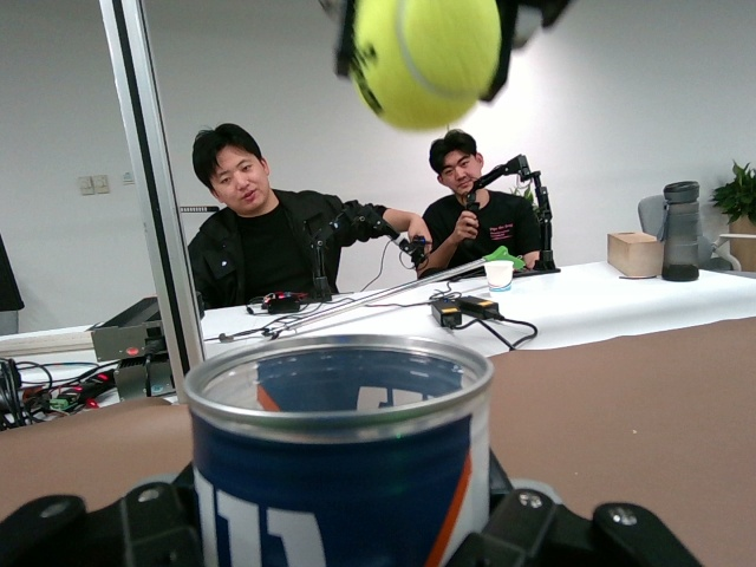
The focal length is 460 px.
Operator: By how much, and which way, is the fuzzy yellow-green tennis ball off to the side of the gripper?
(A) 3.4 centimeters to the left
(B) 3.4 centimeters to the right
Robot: (B) 3.4 centimeters to the right
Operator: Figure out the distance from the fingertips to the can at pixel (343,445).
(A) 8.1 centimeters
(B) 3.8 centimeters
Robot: (A) 8.1 centimeters
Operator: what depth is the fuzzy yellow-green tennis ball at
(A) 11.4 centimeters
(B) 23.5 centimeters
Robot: (B) 23.5 centimeters
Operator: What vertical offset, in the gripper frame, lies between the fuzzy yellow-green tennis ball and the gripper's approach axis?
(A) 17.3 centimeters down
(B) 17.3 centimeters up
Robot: (B) 17.3 centimeters up
